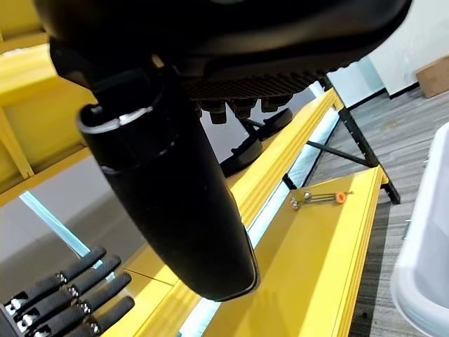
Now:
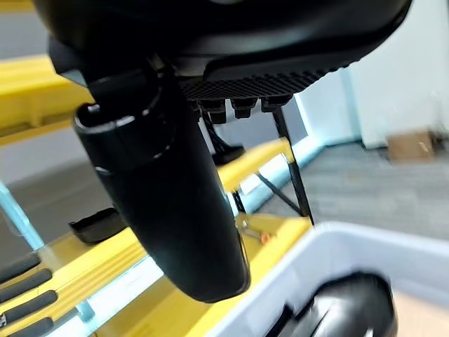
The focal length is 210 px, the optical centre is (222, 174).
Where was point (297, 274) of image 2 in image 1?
out of view
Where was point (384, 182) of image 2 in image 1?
[431, 115]
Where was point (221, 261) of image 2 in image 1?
on the gripper
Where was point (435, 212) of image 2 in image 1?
out of view
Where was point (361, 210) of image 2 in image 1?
[422, 146]
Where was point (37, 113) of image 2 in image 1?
hidden
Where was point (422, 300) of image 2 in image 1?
out of view
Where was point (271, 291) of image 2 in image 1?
[445, 181]
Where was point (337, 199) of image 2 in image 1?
[387, 147]
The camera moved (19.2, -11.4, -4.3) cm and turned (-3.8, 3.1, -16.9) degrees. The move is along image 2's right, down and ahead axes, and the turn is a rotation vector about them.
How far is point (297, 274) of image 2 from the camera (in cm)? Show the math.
Match in image 1: out of view, so can't triangulate
Depth by eye ≈ 37.2 cm
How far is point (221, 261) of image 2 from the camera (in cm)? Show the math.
Match in image 1: it moves with the camera, so can't triangulate
Depth by eye ≈ 7.9 cm
